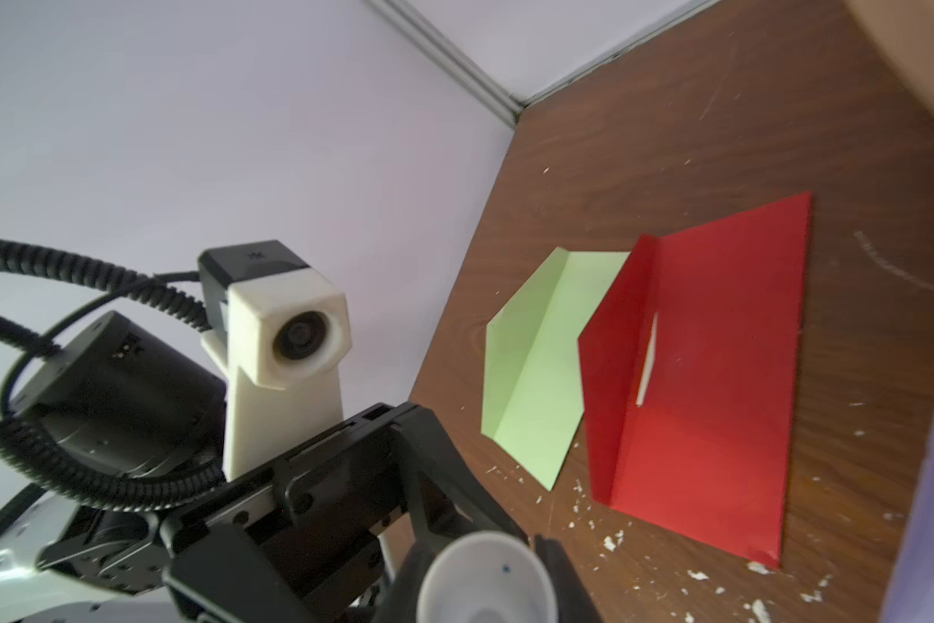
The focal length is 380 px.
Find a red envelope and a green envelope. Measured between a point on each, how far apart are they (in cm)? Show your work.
Red envelope: at (708, 388), depth ≈ 29.0 cm
Green envelope: at (542, 368), depth ≈ 45.9 cm
Offset in the image plane ≈ 9.5 cm
Depth offset = 45.9 - 29.0 = 16.9 cm
Distance = √(offset in the image plane² + depth offset²) = √(9.5² + 16.9²) = 19.4 cm
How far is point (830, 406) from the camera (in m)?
0.227
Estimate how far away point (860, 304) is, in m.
0.230
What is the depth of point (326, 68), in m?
0.597
